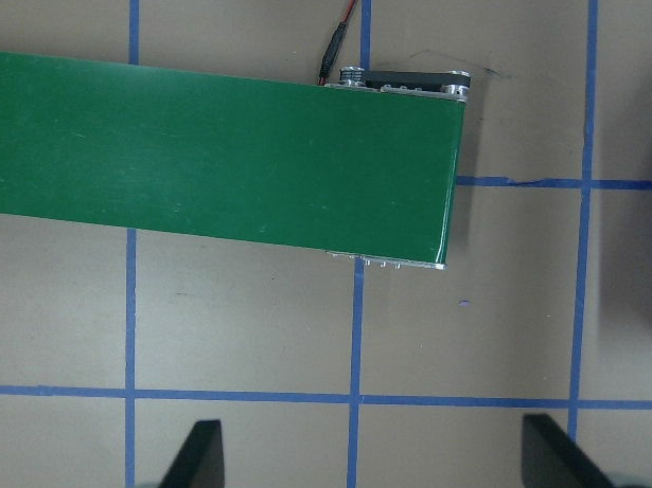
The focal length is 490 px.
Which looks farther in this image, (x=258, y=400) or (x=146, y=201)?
(x=258, y=400)

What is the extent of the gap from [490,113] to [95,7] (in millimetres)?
431

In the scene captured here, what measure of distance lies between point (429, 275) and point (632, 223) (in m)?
0.225

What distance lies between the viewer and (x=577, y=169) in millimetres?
517

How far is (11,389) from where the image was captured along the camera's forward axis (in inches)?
21.39

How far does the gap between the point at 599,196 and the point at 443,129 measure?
0.675 ft

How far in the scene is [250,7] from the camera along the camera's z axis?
51.4cm

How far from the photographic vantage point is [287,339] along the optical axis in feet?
1.753

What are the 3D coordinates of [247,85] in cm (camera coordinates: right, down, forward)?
(-7.2, -14.6, 45.0)

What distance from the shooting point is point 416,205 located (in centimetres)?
45.2

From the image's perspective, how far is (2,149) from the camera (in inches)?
17.89

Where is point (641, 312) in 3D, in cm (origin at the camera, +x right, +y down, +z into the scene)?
(34.4, 7.5, 52.5)

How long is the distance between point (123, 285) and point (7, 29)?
29.7 cm

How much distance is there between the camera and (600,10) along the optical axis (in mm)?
507

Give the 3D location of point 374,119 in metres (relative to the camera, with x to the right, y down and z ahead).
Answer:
(0.045, -0.115, 0.448)

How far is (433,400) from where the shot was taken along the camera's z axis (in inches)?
21.09

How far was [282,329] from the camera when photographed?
0.534 metres

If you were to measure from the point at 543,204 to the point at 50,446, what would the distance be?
60.1 cm

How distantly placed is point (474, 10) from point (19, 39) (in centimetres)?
48.1

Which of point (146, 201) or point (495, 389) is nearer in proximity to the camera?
point (146, 201)

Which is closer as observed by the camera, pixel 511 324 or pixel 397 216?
pixel 397 216
